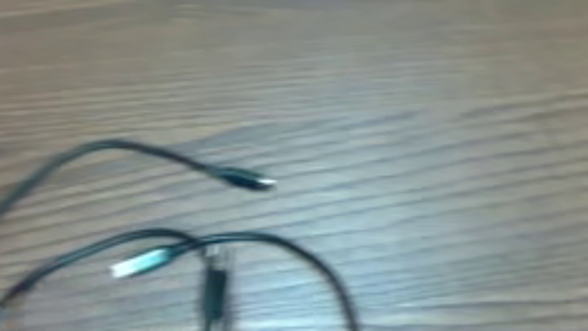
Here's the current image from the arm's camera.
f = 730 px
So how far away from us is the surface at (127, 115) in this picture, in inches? 19.0 in
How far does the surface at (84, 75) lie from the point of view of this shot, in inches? 19.3 in
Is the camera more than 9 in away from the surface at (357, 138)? yes
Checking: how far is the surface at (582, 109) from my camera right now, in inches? 18.2 in
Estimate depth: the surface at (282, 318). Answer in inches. 17.4 in
